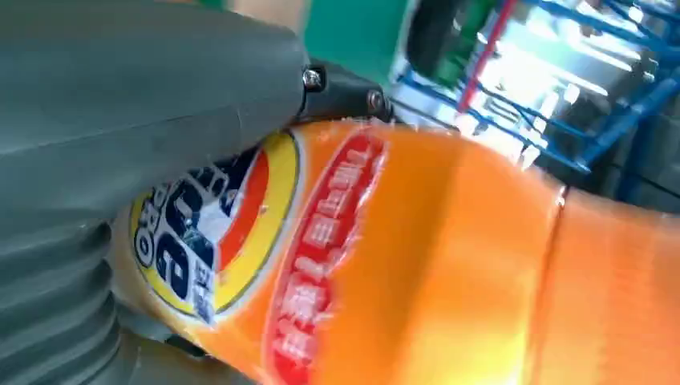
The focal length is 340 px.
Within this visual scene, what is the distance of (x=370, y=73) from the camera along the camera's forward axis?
81.1cm

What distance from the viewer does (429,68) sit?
3.308ft

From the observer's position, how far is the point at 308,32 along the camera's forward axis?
49.2cm
